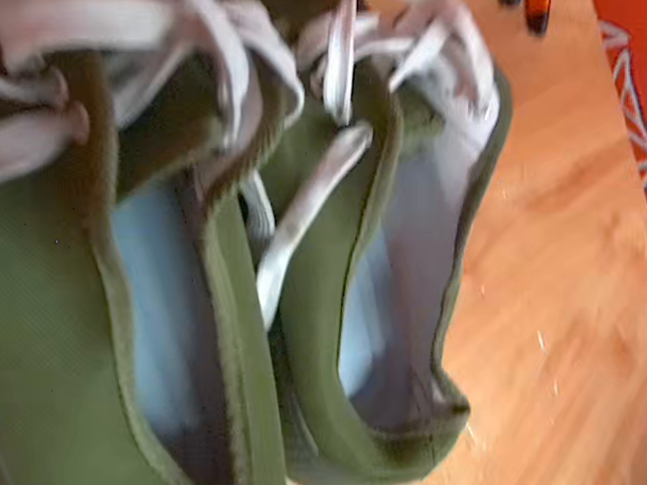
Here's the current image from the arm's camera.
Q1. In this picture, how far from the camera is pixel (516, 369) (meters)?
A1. 0.426

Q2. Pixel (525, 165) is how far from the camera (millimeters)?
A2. 475

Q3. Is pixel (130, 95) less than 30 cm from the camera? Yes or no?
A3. Yes.

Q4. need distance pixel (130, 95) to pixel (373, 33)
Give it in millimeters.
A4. 86

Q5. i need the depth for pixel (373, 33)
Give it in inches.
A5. 8.5

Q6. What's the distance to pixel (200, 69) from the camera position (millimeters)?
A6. 173

